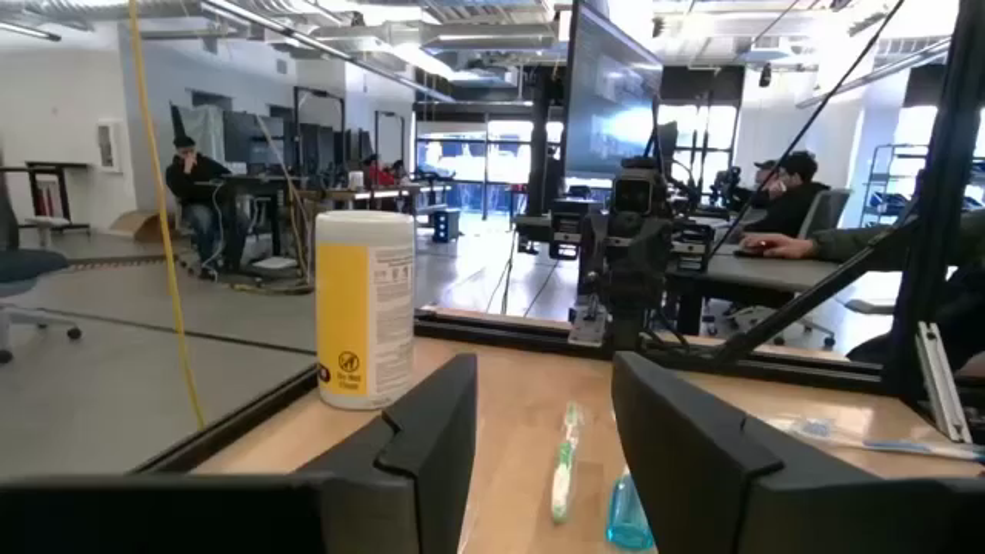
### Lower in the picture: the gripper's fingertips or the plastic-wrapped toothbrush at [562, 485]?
The plastic-wrapped toothbrush at [562, 485].

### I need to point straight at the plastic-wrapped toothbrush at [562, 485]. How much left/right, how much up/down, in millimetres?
45 millimetres right, then 250 millimetres down.

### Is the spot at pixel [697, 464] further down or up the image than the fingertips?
Down.

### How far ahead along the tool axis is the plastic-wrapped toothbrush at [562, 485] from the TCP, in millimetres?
240 millimetres.

